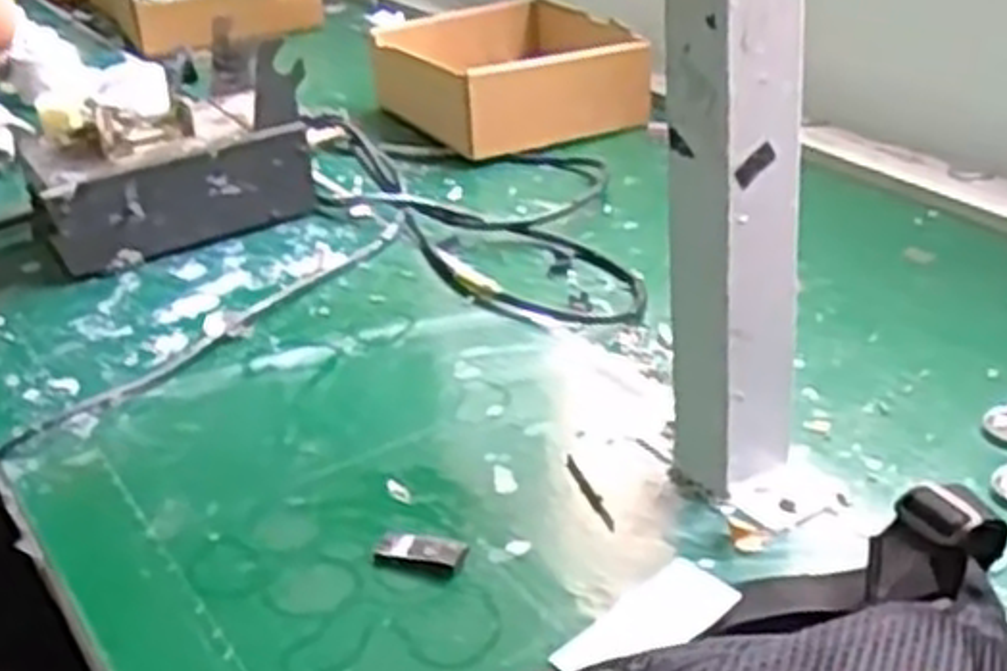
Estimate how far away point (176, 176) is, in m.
0.881
